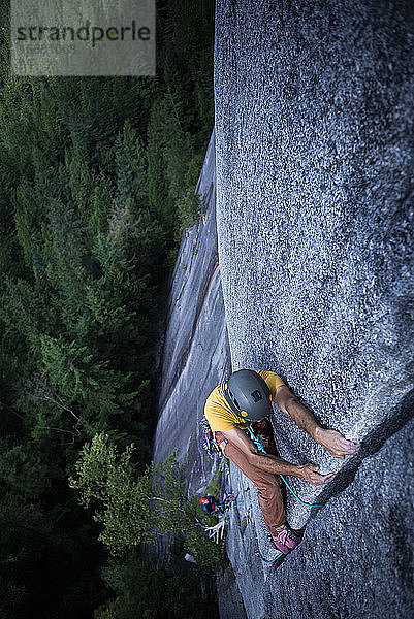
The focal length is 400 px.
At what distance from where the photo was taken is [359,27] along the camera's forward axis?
1.79m

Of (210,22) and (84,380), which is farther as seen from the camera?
(210,22)

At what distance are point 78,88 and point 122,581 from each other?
28.3 m

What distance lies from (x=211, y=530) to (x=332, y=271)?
733 cm

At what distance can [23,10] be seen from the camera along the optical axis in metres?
32.7

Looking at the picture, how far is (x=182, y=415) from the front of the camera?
1036cm

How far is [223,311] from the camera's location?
760 centimetres

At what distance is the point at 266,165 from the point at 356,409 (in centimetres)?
168

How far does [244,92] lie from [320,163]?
1.38 meters

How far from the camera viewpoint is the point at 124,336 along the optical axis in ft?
55.9

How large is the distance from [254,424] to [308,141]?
7.95 ft

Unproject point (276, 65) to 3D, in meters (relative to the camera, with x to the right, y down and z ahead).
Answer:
(0.41, -1.45, 2.37)

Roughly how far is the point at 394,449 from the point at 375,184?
1364 mm

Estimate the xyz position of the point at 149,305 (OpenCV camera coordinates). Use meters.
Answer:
(-2.59, -0.16, 17.77)

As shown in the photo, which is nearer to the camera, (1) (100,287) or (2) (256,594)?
(2) (256,594)

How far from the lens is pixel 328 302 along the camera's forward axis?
223cm

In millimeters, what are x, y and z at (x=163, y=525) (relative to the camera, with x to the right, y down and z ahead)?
(-872, 4348, 7980)

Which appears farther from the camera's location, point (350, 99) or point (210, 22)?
point (210, 22)

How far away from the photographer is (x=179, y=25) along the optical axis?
61.2 ft

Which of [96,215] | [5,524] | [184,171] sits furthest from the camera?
[96,215]

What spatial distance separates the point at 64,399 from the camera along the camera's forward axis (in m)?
16.1

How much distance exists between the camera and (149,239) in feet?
57.1

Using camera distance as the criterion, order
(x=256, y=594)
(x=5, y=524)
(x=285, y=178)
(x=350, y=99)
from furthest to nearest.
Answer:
(x=5, y=524) → (x=256, y=594) → (x=285, y=178) → (x=350, y=99)
